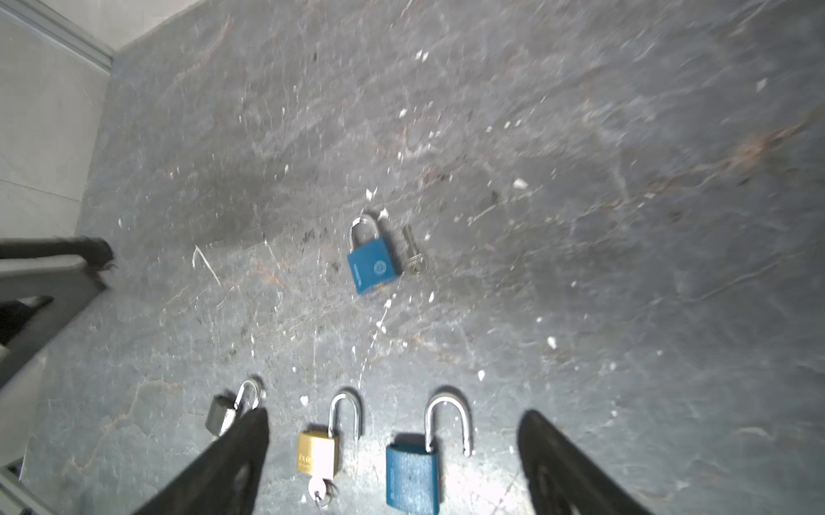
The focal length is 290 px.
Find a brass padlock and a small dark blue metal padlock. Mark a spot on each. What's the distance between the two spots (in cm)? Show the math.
Brass padlock: pixel (316, 442), depth ≈ 23.4 cm
Small dark blue metal padlock: pixel (371, 262), depth ≈ 23.5 cm
Offset across the image ≈ 14.4 cm
Depth offset = 23.5 − 23.4 = 0.1 cm
Total distance = √(offset across the image² + depth offset²) = √(14.4² + 0.1²) = 14.4 cm
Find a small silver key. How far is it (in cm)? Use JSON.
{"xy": [417, 260], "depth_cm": 23.3}
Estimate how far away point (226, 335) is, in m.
0.308
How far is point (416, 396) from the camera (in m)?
0.216
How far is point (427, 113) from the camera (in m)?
0.252
